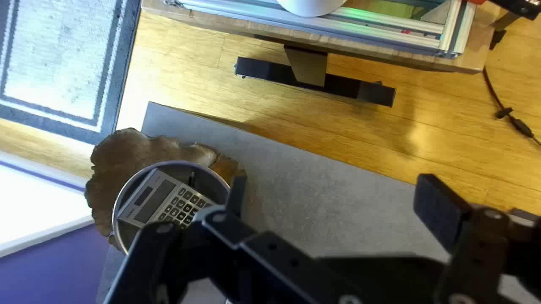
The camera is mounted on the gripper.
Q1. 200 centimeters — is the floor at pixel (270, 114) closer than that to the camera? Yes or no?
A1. Yes.

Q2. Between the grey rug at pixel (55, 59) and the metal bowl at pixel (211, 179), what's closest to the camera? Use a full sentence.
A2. Between the grey rug at pixel (55, 59) and the metal bowl at pixel (211, 179), the one closer to the camera is the metal bowl.

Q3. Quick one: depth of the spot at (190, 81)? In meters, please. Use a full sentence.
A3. The spot at (190, 81) lies at roughly 1.389 meters from the camera.

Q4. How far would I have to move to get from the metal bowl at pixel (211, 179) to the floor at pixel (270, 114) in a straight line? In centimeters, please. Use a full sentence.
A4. The estimated distance from the floor at pixel (270, 114) to the metal bowl at pixel (211, 179) is 85.3 centimeters.

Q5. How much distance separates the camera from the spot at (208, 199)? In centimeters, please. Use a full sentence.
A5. From the viewpoint of this photo, the spot at (208, 199) is 53.0 centimeters away.

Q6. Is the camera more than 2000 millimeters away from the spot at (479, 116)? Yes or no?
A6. No.

